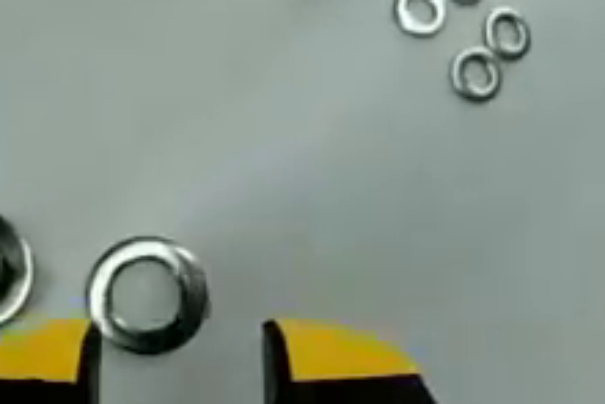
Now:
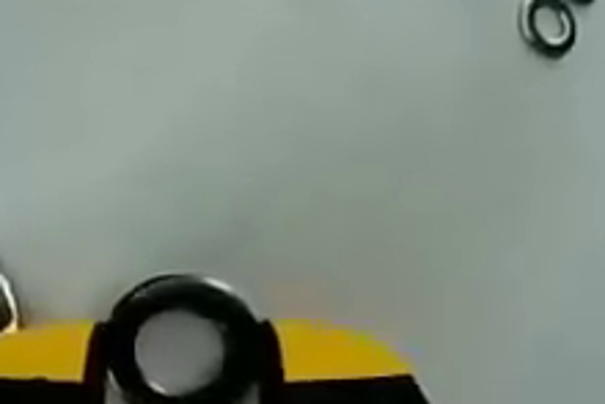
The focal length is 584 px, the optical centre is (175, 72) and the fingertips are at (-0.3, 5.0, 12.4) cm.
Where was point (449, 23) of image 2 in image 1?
[391, 71]
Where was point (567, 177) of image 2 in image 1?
[487, 204]
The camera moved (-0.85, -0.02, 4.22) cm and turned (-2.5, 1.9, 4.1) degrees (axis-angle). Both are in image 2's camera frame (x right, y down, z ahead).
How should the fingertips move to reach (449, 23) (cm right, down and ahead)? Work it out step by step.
In image 1: (391, 71)
Lens distortion: too large to triangulate
Depth by eye ≈ 14.2 cm
Right of the camera ≈ 7.2 cm
Down from the camera ≈ -1.3 cm
From the fingertips = (right, down, depth) - fingertips = (7.2, -1.3, 14.2) - (-0.3, 5.0, 12.4) = (7.5, -6.3, 1.8) cm
Is that point where the fingertips would close? no
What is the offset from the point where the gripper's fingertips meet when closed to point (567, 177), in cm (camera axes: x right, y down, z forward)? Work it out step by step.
In image 1: (487, 204)
Lens distortion: too large to triangulate
Depth by eye ≈ 12.9 cm
Right of the camera ≈ 10.5 cm
Down from the camera ≈ 2.8 cm
From the fingertips = (right, down, depth) - fingertips = (10.5, 2.8, 12.9) - (-0.3, 5.0, 12.4) = (10.8, -2.2, 0.5) cm
Is that point where the fingertips would close? no
